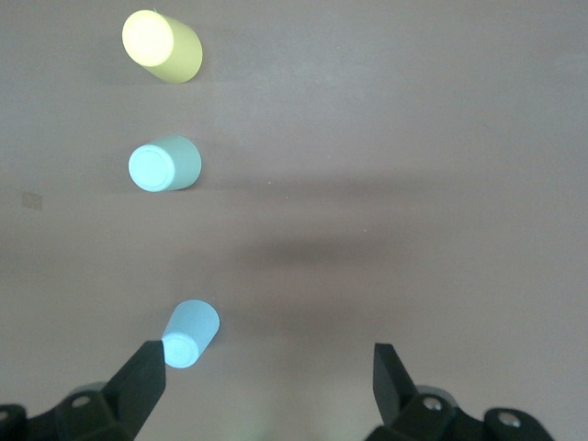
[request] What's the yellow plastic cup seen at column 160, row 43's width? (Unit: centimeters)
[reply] Best guess: 6.6 centimeters.
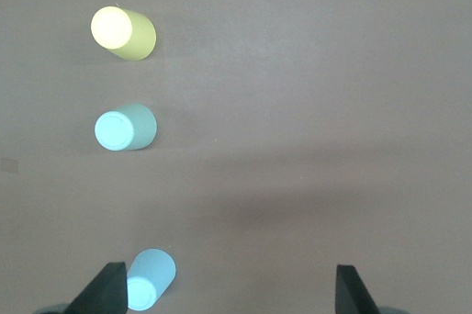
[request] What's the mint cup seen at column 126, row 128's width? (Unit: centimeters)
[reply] Best guess: 6.4 centimeters.
